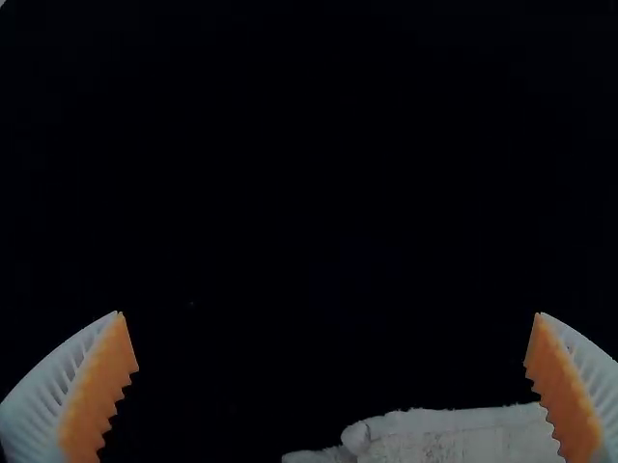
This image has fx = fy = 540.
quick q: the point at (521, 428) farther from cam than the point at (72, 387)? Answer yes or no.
yes
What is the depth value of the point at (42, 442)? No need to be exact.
8 cm
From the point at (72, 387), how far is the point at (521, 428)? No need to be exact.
19 cm
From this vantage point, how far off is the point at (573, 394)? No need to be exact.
10 cm
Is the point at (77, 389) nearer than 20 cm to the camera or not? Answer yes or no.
yes
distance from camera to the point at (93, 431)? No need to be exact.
10 cm
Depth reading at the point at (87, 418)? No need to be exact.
9 cm
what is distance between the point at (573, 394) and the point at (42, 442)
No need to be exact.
11 cm
